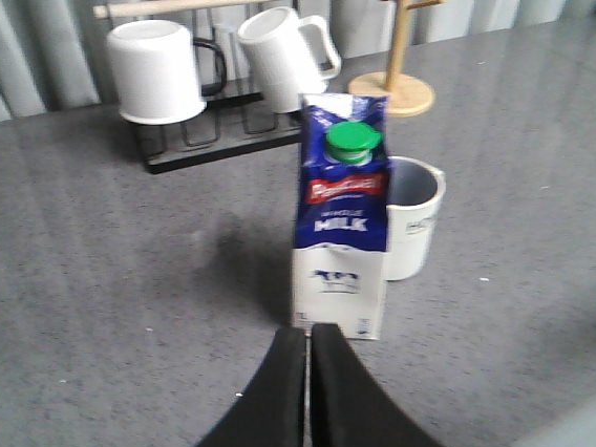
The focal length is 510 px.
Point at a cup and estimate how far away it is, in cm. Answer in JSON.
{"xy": [286, 72], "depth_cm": 60.6}
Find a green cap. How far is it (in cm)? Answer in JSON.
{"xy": [353, 139], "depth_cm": 34.2}
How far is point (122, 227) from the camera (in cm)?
55.6
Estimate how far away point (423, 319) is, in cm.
47.0
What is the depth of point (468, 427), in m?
0.395
